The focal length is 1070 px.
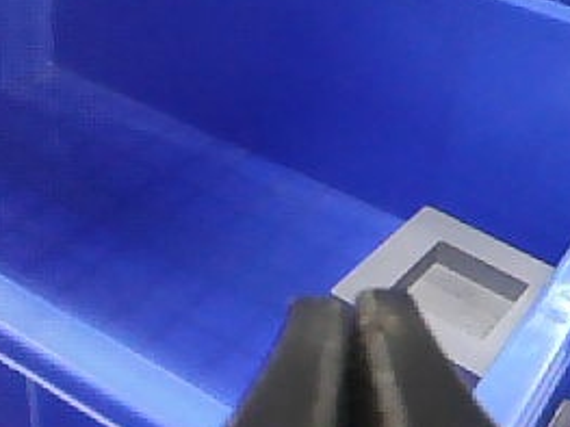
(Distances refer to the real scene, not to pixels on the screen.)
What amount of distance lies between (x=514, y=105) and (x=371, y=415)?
20.13 inches

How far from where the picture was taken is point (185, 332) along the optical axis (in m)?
0.57

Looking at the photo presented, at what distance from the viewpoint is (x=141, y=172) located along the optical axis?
688mm

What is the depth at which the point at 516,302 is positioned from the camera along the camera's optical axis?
50.5cm

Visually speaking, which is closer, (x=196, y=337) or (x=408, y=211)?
(x=196, y=337)

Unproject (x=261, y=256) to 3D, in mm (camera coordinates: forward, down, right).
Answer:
(628, 25, -14)

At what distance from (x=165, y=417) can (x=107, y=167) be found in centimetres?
39.1

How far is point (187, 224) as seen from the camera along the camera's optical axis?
648 millimetres

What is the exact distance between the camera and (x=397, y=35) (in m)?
0.61

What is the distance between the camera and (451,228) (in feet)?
1.77

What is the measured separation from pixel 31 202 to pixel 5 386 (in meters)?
0.30

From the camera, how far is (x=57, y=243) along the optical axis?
62.7 cm

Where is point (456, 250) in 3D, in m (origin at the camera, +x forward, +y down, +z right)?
(0.529, 0.018, 0.085)

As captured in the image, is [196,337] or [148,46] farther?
[148,46]

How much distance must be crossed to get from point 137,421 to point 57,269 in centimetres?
30.2

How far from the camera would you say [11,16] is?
28.95 inches

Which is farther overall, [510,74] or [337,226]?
[337,226]

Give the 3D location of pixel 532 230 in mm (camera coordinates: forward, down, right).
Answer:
(622, 11, 144)

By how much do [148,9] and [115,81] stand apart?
0.229 ft

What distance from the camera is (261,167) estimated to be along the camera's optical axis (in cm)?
69.9

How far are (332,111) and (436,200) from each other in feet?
0.28
